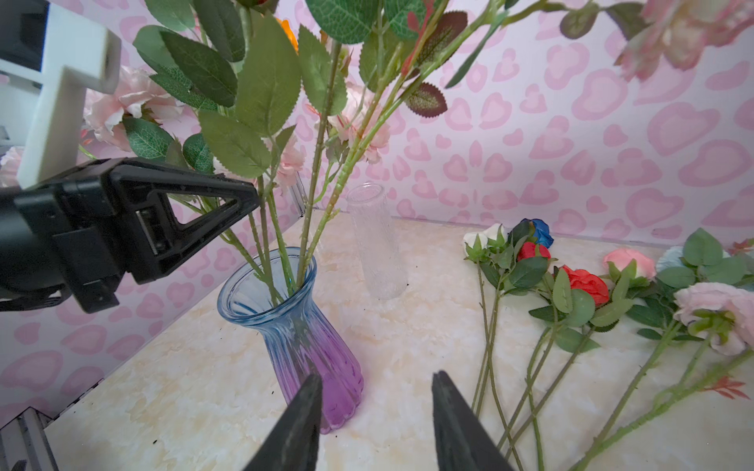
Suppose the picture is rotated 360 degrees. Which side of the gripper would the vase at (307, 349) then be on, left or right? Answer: Left
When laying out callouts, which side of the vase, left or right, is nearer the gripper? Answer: Right
